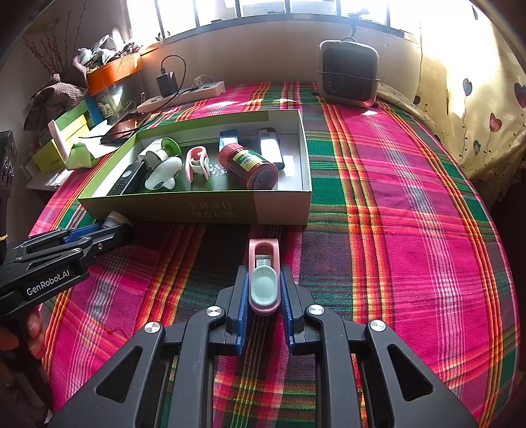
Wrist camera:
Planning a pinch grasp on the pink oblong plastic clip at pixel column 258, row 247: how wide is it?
I'd put it at 0.016 meters.
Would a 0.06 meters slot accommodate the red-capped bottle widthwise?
Yes
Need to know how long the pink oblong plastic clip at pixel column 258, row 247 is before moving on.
I'd say 0.044 meters.
